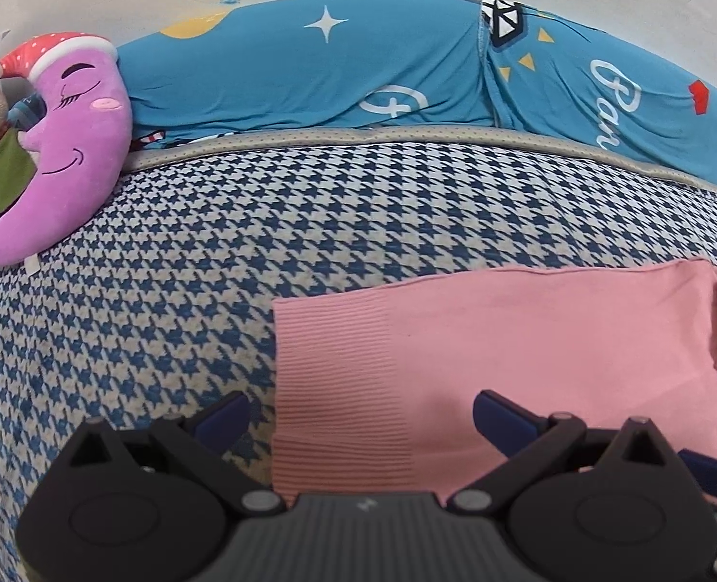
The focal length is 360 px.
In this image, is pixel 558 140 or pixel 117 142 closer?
pixel 117 142

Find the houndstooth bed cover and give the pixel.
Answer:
(214,268)

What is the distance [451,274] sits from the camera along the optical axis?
0.229 m

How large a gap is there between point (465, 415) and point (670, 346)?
0.529 feet

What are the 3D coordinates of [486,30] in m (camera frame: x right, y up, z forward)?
(0.140, 0.296, 0.300)

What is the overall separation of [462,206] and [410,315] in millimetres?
119

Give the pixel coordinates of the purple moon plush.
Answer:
(70, 138)

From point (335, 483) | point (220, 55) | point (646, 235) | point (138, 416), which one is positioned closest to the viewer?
point (335, 483)

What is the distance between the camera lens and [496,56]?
314 millimetres

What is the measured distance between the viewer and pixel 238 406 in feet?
0.385

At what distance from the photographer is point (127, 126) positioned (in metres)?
0.320

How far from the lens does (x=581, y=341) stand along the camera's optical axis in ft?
0.630

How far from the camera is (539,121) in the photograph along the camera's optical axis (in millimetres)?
347

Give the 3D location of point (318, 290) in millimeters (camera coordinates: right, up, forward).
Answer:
(-26, 0, 232)

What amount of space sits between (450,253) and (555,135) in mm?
257

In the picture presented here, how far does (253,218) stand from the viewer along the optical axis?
0.279 m

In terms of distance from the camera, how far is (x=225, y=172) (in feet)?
1.106

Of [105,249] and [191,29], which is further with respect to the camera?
[191,29]

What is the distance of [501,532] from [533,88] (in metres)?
0.432
